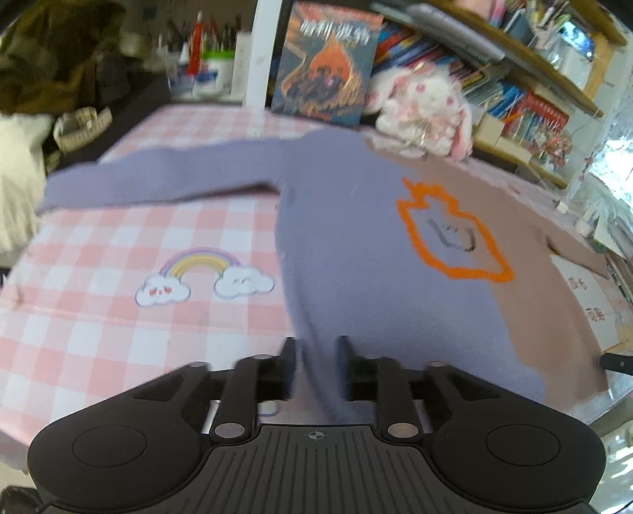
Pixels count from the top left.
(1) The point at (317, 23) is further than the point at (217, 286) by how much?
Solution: 0.177m
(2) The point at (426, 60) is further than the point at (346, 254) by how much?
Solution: 0.248m
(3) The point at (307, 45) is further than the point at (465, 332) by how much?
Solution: 0.193m
